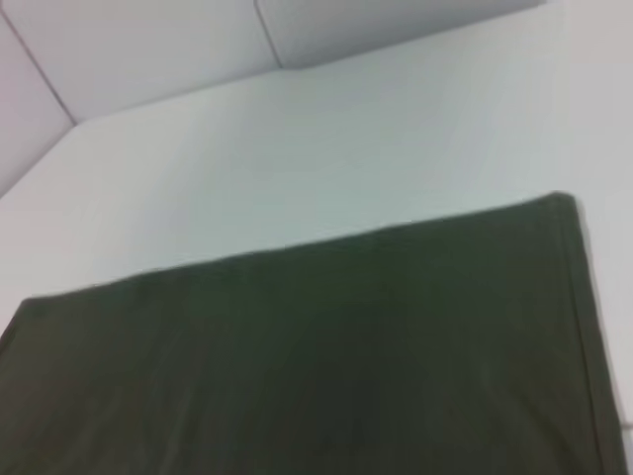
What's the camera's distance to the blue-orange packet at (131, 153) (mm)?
Not in the image
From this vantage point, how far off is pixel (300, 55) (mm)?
886 mm
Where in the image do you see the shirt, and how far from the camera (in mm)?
(316, 357), 416 mm
